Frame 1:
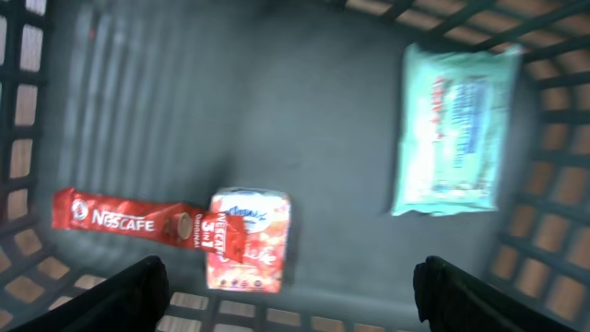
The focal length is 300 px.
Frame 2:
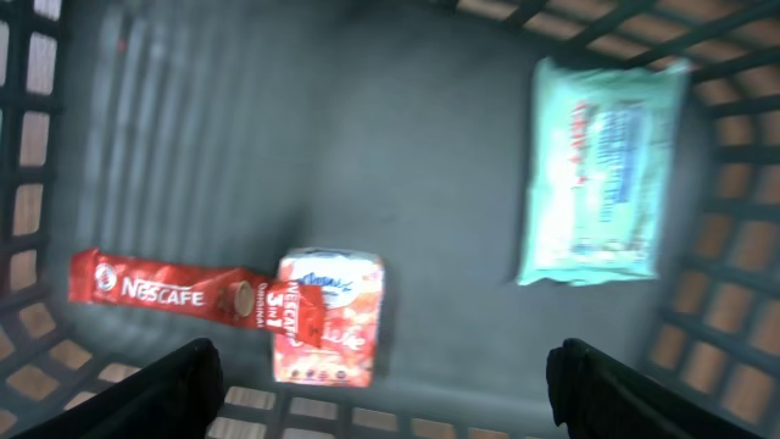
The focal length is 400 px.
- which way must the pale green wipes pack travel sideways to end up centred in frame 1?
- Left
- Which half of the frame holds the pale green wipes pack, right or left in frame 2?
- Right
